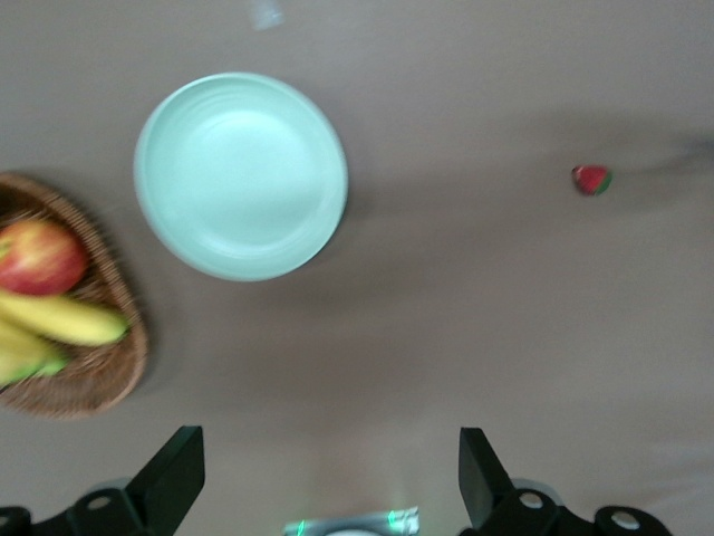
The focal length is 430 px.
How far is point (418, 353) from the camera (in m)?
0.527
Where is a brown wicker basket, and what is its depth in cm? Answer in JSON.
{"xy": [100, 374], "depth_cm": 49.7}
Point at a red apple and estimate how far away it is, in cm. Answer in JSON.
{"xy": [42, 256], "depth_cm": 38.7}
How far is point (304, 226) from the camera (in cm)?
45.4
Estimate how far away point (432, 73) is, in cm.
41.6
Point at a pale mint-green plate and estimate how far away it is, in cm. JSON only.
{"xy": [241, 170], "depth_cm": 43.4}
